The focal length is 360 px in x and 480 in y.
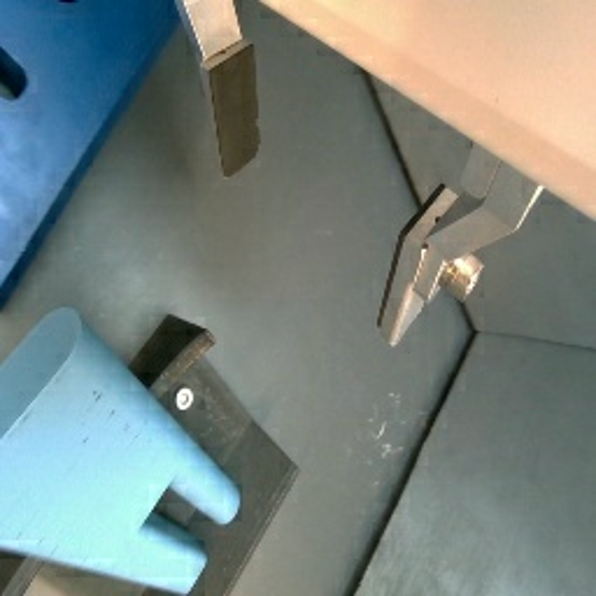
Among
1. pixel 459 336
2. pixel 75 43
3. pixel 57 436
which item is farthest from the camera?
pixel 459 336

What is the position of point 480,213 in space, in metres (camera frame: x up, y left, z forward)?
(0.016, -0.049, 0.093)

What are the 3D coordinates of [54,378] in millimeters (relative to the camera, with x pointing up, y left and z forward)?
(-17, 67, 103)

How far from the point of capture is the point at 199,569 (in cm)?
20.7

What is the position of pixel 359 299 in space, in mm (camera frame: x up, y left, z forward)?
(-1, -57, 301)

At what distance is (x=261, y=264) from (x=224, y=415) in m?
0.081

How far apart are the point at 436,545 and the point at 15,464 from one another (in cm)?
30.8

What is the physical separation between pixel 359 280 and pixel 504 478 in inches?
7.35

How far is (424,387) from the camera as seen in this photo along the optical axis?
1.132 ft

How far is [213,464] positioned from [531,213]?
0.302m

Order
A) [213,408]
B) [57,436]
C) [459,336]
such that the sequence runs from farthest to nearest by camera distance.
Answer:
1. [459,336]
2. [213,408]
3. [57,436]

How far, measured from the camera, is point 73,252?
19.6cm

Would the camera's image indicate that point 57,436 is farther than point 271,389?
No

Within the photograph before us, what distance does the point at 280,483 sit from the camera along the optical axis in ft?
0.746

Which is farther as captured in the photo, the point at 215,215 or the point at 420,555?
the point at 420,555

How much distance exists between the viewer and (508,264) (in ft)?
1.094

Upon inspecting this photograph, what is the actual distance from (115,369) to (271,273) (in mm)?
147

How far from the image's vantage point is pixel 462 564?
0.974 ft

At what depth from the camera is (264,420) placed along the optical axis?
259mm

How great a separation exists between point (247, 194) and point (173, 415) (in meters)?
0.118

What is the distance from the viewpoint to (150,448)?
0.143 m

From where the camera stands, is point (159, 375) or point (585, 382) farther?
point (585, 382)

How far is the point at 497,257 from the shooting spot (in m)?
0.333
